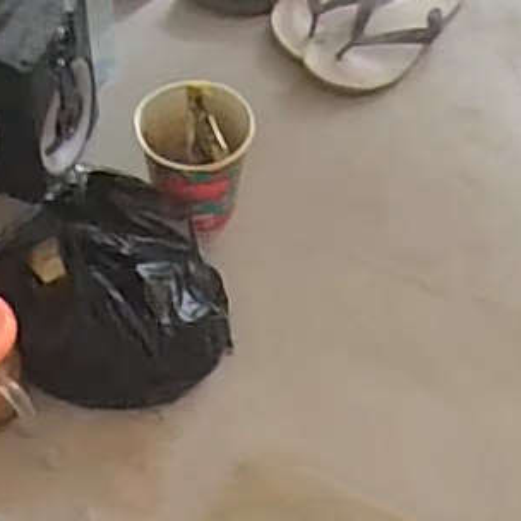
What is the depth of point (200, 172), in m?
0.844
